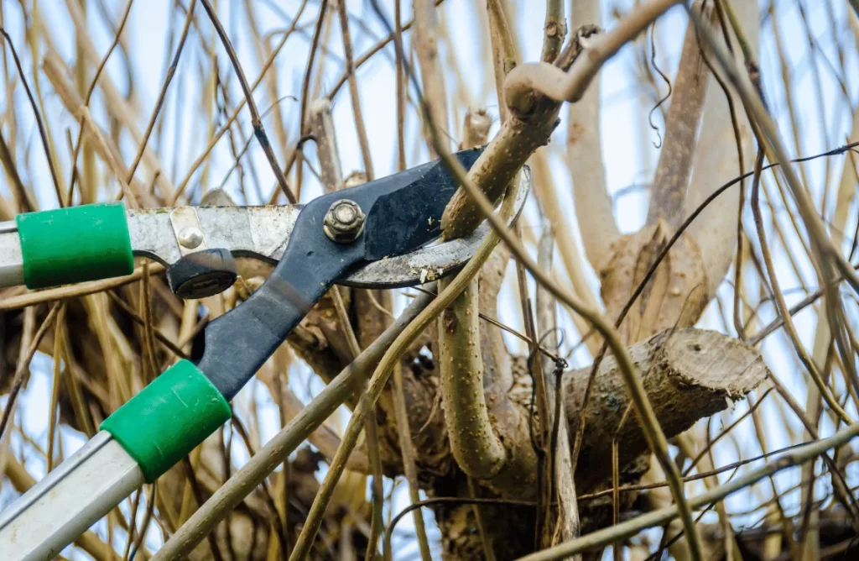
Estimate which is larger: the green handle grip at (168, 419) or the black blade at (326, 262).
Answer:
The bigger one is the black blade.
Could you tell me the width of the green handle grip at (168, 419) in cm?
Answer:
3.4 centimeters wide.
